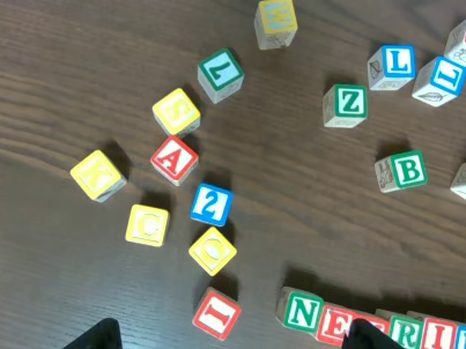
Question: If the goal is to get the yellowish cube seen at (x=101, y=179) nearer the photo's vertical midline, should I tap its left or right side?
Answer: left

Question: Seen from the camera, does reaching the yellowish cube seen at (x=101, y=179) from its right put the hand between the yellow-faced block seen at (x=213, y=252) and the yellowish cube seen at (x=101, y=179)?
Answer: yes

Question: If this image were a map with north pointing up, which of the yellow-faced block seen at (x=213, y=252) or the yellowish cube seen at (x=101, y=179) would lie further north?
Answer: the yellowish cube

